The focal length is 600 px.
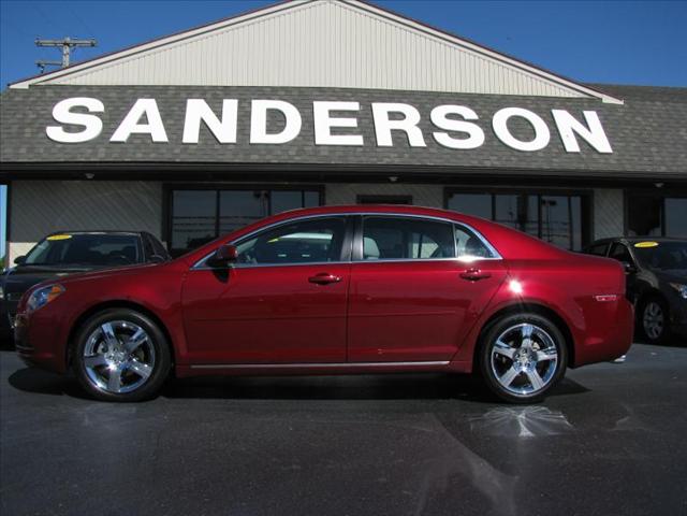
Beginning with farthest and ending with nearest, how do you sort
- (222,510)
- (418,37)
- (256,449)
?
(418,37) > (256,449) > (222,510)

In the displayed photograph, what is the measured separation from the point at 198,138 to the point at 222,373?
26.0ft

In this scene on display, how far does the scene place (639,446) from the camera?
3.85 metres

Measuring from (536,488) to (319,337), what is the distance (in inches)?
76.9

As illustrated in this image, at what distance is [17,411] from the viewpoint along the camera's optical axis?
4617mm

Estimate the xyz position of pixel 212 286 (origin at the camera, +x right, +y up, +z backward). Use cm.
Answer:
(-101, -22, -464)

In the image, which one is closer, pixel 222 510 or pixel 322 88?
pixel 222 510

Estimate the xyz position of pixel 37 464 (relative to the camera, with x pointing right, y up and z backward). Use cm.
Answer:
(-182, -122, -357)

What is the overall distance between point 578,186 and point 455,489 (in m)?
11.0

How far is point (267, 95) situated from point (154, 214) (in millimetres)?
3471

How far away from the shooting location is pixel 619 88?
17922 mm

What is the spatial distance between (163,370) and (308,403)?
117 cm

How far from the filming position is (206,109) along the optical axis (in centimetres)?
1231

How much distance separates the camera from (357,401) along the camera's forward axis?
4922mm

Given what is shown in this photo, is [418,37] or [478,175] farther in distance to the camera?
[418,37]

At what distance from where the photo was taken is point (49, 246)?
8.06m

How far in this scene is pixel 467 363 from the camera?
15.5 ft

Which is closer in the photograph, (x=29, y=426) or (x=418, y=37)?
(x=29, y=426)

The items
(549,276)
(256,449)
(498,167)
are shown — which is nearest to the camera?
(256,449)

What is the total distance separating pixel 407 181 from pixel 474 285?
7.85m

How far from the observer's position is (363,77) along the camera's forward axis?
13.7 meters

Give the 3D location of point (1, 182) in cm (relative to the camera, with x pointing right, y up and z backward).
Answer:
(-686, 152, -1209)

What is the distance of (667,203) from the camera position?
13555mm
